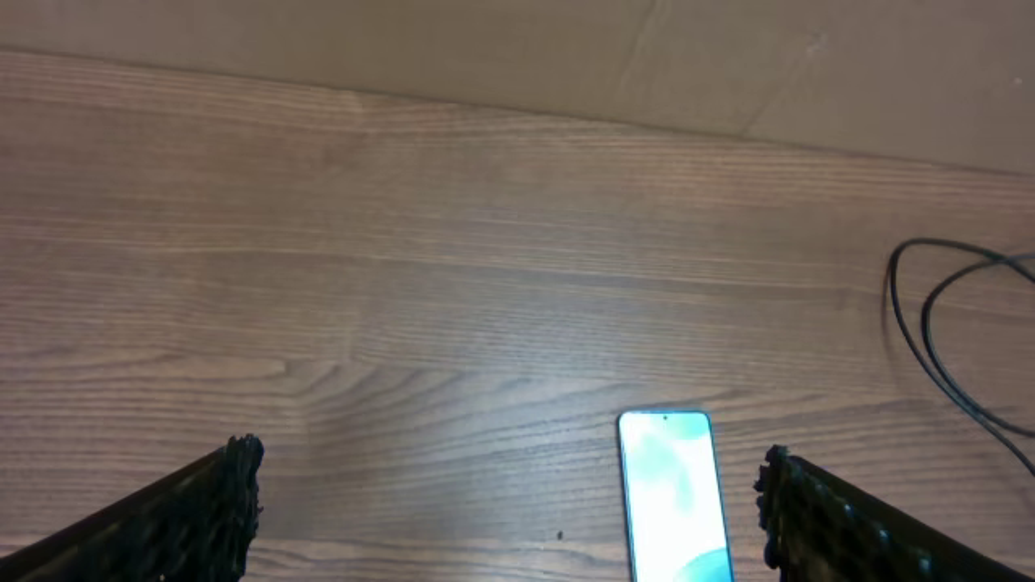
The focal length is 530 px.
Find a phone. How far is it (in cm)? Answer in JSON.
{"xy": [670, 468], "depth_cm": 40.3}
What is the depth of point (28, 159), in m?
0.42
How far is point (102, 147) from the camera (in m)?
0.43
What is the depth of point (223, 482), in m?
0.08
